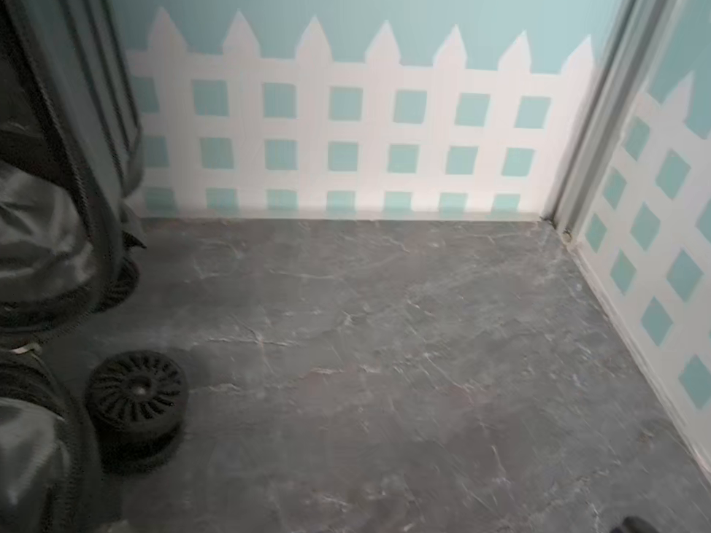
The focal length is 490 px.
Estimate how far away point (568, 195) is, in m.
0.516
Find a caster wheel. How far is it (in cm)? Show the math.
Location: (134, 401)
Edges: (124, 353), (158, 466)
Size in the image = sqrt((158 - 124)^2 + (466 - 353)^2) = 118 px
Real size: about 6.4 cm
Depth = focal length * real size / size in the image = 490 * 6.4 / 118 = 26.6 cm
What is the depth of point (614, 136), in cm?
47.4
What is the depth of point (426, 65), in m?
0.442
